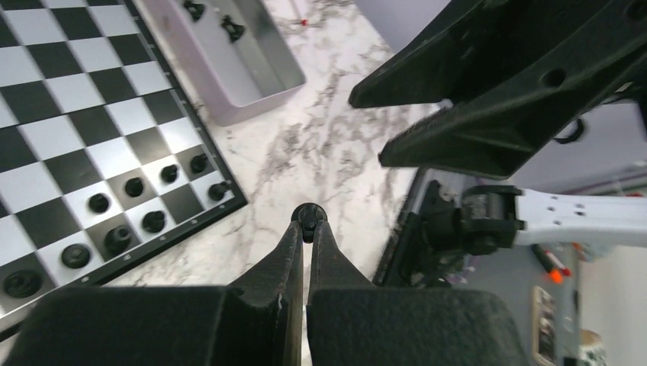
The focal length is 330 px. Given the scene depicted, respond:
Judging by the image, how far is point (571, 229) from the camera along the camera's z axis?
38.7 centimetres

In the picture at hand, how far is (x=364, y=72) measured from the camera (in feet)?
1.84

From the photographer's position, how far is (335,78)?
513mm

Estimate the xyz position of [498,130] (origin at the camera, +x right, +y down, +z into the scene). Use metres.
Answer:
(0.089, -0.029, 0.170)

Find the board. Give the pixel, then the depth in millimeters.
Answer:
(68,98), 281 millimeters

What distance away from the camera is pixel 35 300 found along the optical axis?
0.24 meters

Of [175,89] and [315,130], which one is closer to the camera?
[175,89]

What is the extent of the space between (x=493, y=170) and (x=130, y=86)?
12.67 inches

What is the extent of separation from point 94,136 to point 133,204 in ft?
0.22

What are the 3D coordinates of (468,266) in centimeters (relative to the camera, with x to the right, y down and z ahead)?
(24.9, 14.0, 58.0)

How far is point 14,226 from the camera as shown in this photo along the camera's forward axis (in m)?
0.24

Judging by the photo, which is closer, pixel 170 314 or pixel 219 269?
pixel 170 314

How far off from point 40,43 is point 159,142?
0.12 metres

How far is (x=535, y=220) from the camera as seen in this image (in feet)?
1.31

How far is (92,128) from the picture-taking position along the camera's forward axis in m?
0.29

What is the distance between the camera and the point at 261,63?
0.43 meters

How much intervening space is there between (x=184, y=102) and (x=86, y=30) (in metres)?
0.10
